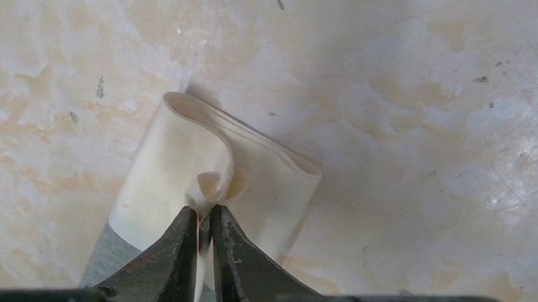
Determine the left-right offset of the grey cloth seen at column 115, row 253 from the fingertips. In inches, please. left by 1.8 inches
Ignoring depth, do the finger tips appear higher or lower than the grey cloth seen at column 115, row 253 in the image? higher
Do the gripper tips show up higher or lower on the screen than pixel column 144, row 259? higher
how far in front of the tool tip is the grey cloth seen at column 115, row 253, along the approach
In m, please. 0.013 meters
